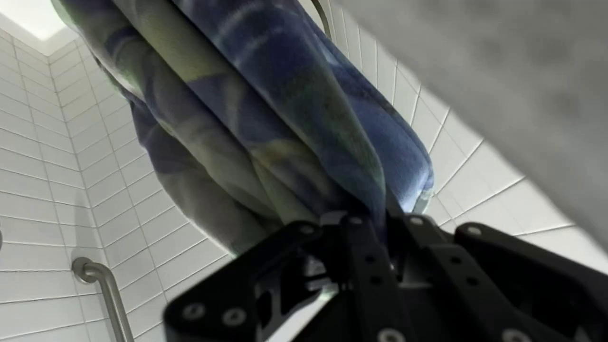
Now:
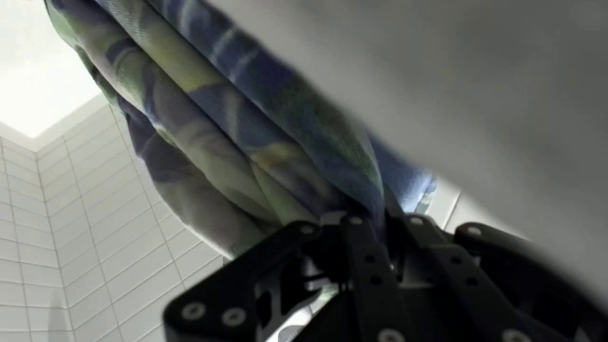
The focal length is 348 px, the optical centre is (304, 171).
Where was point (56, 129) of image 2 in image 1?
[67, 32]
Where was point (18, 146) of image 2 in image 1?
[29, 47]
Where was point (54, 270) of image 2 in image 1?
[75, 173]
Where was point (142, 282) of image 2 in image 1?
[162, 190]
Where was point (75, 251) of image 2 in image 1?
[94, 157]
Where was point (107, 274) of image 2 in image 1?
[127, 180]
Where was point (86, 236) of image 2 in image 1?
[105, 143]
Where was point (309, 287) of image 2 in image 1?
moved
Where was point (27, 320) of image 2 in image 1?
[55, 215]
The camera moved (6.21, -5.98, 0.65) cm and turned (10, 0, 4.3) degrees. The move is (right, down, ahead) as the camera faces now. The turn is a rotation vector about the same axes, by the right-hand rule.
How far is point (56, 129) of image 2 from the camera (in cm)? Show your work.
Match in image 1: (67, 32)
Lens distortion: small
With the camera's turn undone = (67, 32) rotated by (-10, 0, -4.3) degrees = (71, 115)
Disparity in x = 71 − 56 = 15 px
Pixels from centre = 71 − 304 = -233 px
Depth = (focal length × move right − pixels from centre × move ahead) / disparity = (348 × 6.21 − (-233) × 0.65) / 15 = (2161.08 − (-151.45)) / 15 = 2312.53 / 15 = 154.2 cm
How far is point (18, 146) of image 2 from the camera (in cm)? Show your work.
Match in image 1: (29, 47)
Lens distortion: small
With the camera's turn undone = (29, 47) rotated by (-10, 0, -4.3) degrees = (34, 132)
Disparity in x = 34 − 18 = 16 px
Pixels from centre = 34 − 304 = -270 px
Depth = (focal length × move right − pixels from centre × move ahead) / disparity = (348 × 6.21 − (-270) × 0.65) / 16 = (2161.08 − (-175.5)) / 16 = 2336.58 / 16 = 146.0 cm
